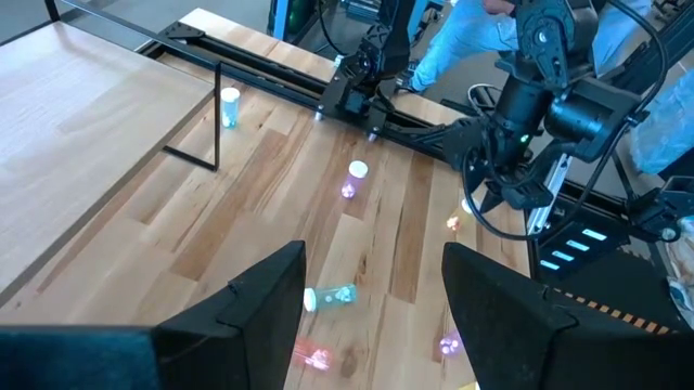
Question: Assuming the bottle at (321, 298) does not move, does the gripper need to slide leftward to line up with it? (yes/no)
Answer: Yes

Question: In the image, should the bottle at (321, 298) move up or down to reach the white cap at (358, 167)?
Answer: up

